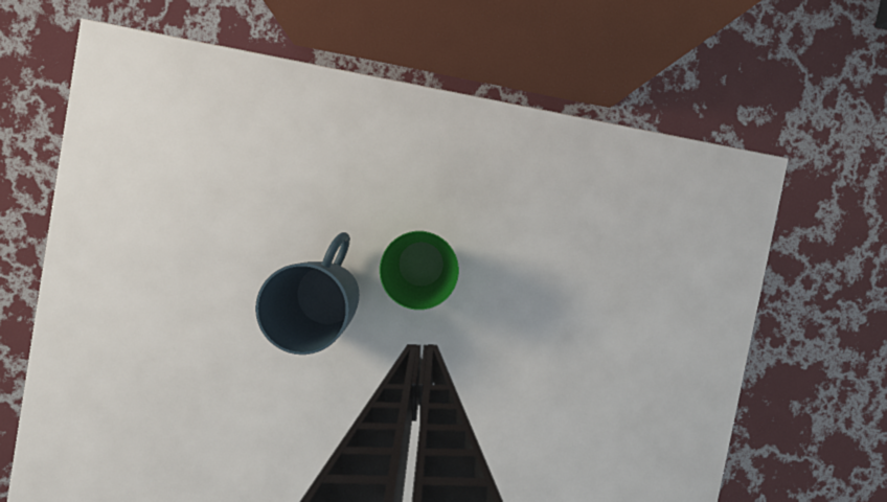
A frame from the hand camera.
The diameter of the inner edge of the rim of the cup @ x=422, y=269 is 8 cm.
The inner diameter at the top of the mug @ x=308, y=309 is 9 cm.
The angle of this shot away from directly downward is 3°.
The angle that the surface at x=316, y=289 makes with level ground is 0°.
